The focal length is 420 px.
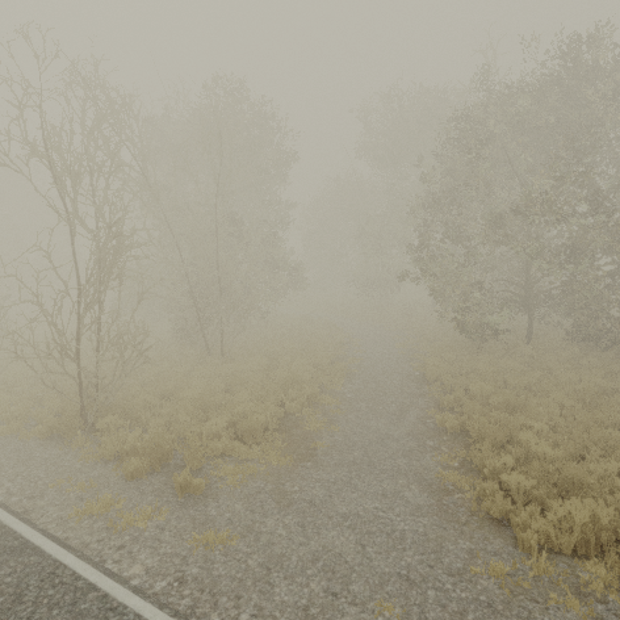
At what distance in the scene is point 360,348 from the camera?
798 inches

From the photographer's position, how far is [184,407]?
1136 cm

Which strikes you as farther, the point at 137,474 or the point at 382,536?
the point at 137,474

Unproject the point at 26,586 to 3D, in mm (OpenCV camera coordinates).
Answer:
(-3574, 3469, 5740)

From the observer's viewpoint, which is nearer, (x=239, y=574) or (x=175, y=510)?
(x=239, y=574)

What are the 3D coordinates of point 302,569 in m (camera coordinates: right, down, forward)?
(-0.09, 3.54, 6.13)

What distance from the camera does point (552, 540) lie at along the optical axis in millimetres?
6606

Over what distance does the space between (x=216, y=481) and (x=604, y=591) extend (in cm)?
626

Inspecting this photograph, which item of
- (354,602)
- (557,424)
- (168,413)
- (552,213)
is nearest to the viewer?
(354,602)

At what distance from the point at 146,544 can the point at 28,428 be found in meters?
6.60

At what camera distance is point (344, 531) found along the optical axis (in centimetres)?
689

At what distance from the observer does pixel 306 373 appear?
14.9 meters

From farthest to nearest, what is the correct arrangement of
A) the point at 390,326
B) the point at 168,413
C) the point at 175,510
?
the point at 390,326 > the point at 168,413 > the point at 175,510

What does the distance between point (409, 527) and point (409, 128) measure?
26.9 m

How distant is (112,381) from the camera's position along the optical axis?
36.2 ft

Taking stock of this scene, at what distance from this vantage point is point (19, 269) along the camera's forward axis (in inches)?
1364

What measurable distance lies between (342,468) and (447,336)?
14.2 m

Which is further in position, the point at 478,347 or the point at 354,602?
the point at 478,347

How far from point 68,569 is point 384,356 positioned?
46.8 feet

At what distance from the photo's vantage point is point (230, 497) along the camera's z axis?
7.93 meters
